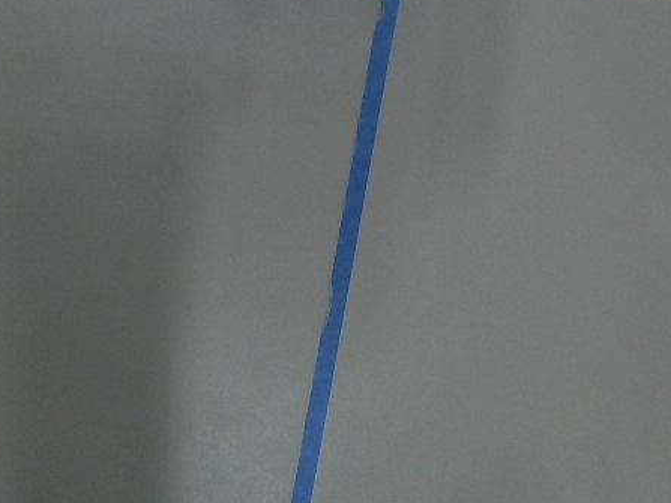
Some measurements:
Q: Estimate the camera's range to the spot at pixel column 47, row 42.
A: It's roughly 32.9 cm from the lens.
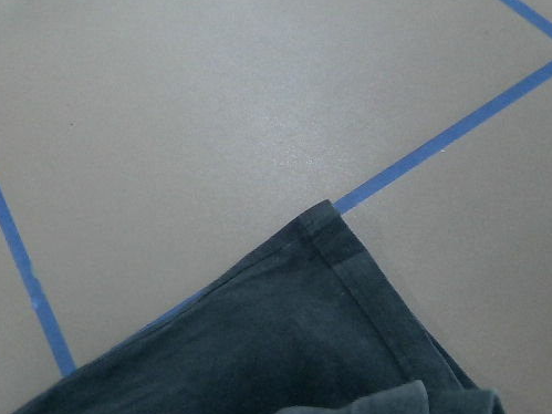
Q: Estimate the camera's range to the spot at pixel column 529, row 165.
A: It's roughly 32.0 cm from the lens.
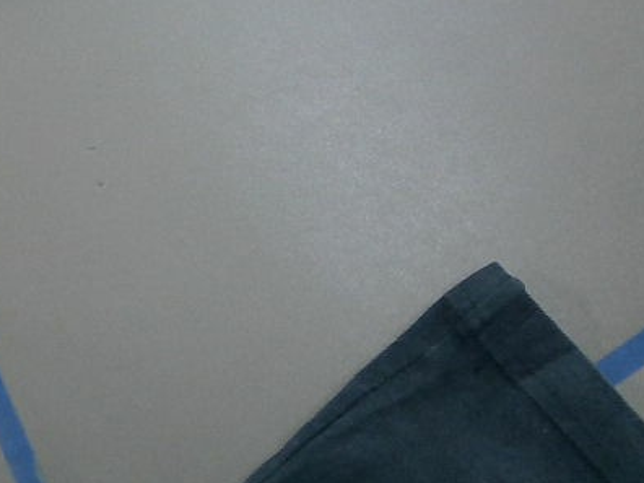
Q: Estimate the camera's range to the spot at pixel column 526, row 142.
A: It's roughly 30.2 cm from the lens.
